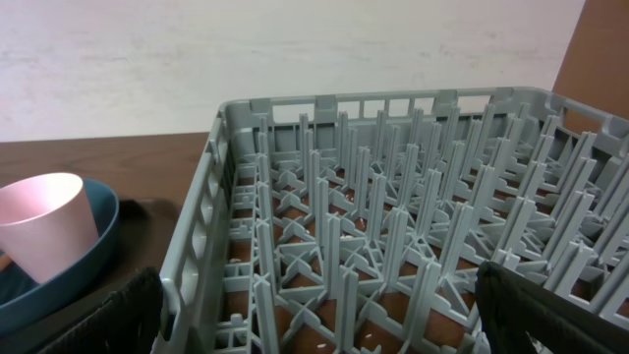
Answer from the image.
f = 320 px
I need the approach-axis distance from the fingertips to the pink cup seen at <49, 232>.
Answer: 13.8 cm
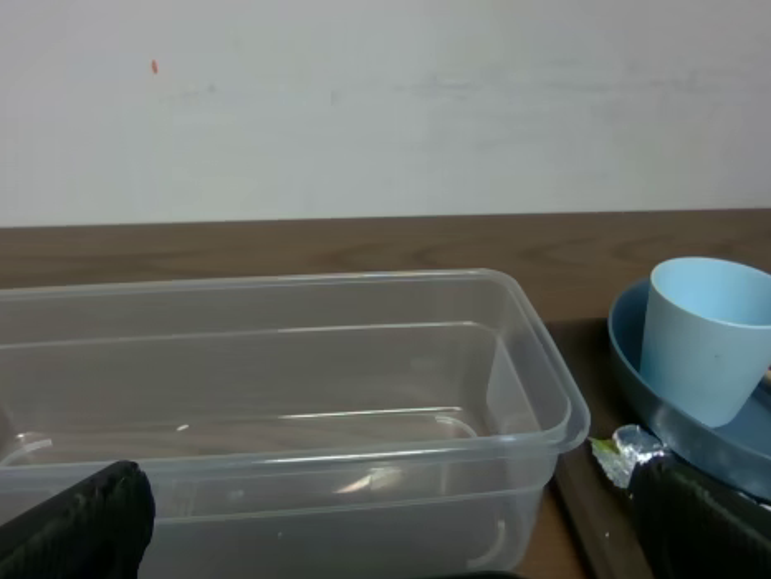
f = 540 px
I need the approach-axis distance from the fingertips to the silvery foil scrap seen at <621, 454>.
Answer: 15.4 cm
